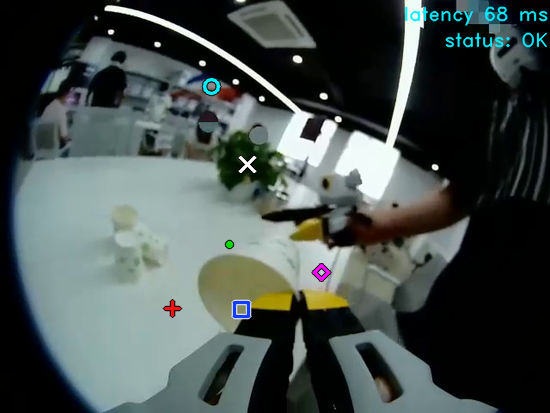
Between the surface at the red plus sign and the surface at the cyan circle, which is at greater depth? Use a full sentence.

Between the surface at the red plus sign and the surface at the cyan circle, the object deeper in the scene is the surface at the cyan circle.

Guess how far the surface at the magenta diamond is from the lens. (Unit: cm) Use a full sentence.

From the viewpoint of this photo, the surface at the magenta diamond is 57.2 cm away.

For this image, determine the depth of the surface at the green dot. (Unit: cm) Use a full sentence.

The picture puts the surface at the green dot at a depth of 50.2 cm.

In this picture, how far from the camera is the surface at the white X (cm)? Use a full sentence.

The picture puts the surface at the white X at a depth of 70.2 cm.

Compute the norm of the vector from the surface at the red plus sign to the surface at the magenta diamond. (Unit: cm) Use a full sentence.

The distance from the surface at the red plus sign to the surface at the magenta diamond is 45.4 cm.

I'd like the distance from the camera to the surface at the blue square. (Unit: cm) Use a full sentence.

The range from the camera to the surface at the blue square is 10.2 cm.

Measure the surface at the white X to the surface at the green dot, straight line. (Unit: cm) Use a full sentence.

A string stretched from the surface at the white X to the surface at the green dot would measure 34.8 cm.

